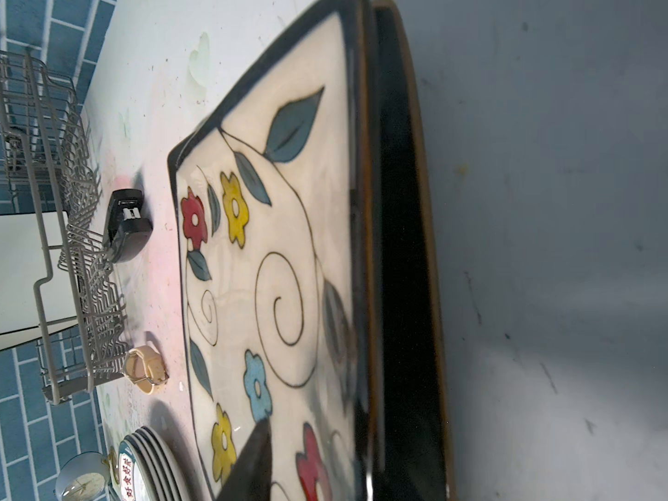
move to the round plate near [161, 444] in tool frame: 163 mm left, then 239 mm down, then 154 mm forward.
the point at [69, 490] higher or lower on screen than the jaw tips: Lower.
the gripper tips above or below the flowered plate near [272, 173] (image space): Below.
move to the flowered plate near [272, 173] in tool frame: 13 mm left, then 63 mm up, then 42 mm forward.
